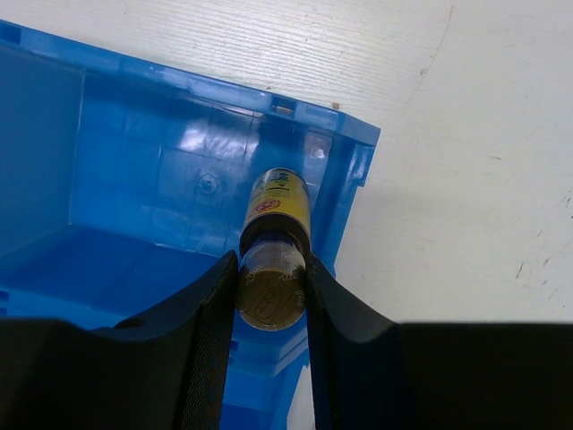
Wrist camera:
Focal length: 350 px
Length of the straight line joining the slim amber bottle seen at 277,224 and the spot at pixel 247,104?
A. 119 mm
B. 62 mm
B
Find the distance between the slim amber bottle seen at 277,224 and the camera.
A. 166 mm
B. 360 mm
A
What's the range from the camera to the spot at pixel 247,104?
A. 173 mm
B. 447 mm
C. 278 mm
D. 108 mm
A
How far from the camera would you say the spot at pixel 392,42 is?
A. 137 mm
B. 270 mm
B
